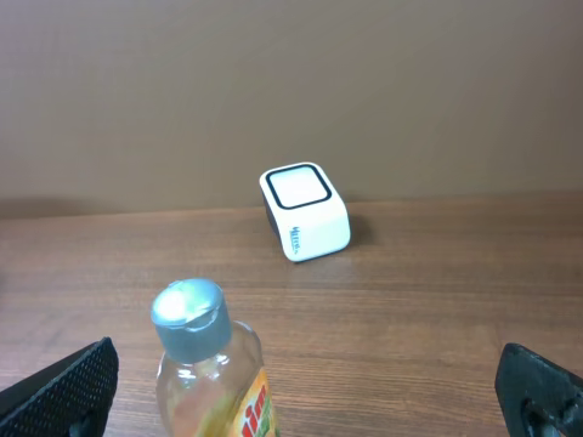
quick q: the point at (27, 20) under 1000 mm from the cam?

Yes.

What's the depth to the point at (509, 396), in millimeters? Just the number.

87

please estimate depth for the point at (525, 51)
Use millimeters. Just the number.

484

Distance, the point at (525, 51) to the point at (18, 327), in millimeters? Just the number.

697

Quick one: the point at (105, 381) nearer the lens than the point at (275, 315)?

Yes.

How much distance separates the camera from the point at (503, 169), in millimeters? Just the number.

558

How far are the point at (27, 20) and the point at (105, 381) from each other, in millimeters? Just the number.

713

Tell me the distance from the viewpoint to the point at (18, 327). Use millimeters. Just the number.

462

